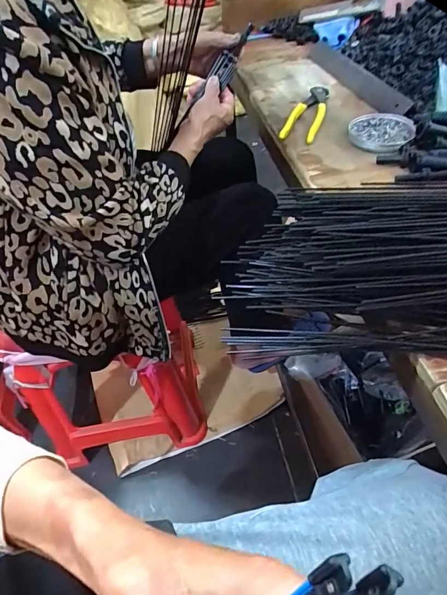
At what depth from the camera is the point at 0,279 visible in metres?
0.55

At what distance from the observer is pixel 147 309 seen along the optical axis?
2.039ft

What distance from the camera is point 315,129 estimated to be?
57.1cm

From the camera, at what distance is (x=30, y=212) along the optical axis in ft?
1.46

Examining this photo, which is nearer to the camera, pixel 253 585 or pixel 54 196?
pixel 253 585

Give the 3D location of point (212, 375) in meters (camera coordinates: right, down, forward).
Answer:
(-0.033, 0.227, 1.142)

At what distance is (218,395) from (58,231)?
2.484 feet

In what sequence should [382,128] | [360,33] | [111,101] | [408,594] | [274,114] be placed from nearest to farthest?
1. [408,594]
2. [111,101]
3. [382,128]
4. [274,114]
5. [360,33]

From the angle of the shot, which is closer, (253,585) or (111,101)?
(253,585)

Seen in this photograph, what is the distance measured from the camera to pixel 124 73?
2.406ft

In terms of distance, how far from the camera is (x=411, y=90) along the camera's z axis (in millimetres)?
606

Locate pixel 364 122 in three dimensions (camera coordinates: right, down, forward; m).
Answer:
(0.204, -0.253, 0.565)

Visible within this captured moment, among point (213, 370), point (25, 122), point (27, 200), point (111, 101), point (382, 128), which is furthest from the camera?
point (213, 370)

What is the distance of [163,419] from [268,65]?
0.80 meters

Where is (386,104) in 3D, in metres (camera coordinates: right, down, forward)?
(0.245, -0.290, 0.588)

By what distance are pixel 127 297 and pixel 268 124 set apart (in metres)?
0.35

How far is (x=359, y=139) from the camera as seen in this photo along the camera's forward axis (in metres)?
0.55

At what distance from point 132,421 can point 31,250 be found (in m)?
0.55

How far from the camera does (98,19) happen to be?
1538 millimetres

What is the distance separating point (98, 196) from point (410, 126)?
0.43 m

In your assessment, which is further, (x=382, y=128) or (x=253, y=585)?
(x=382, y=128)

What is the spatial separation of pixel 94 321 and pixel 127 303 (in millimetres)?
58

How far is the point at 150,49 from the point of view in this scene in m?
0.70
